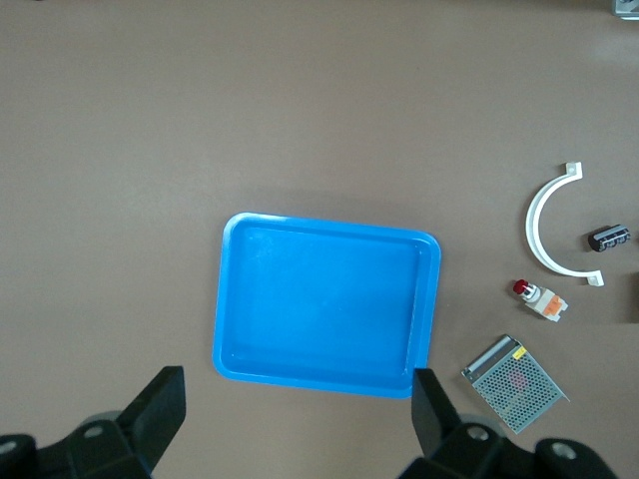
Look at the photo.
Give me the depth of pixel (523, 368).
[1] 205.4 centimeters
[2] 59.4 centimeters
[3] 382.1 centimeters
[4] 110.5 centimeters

2

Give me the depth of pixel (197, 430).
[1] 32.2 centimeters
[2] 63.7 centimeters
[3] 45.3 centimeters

2

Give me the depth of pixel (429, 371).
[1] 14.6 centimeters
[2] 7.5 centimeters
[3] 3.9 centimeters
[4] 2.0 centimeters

1

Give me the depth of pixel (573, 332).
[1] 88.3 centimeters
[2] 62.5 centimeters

2

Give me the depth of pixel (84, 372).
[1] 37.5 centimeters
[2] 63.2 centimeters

2

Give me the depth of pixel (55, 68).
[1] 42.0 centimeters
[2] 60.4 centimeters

2

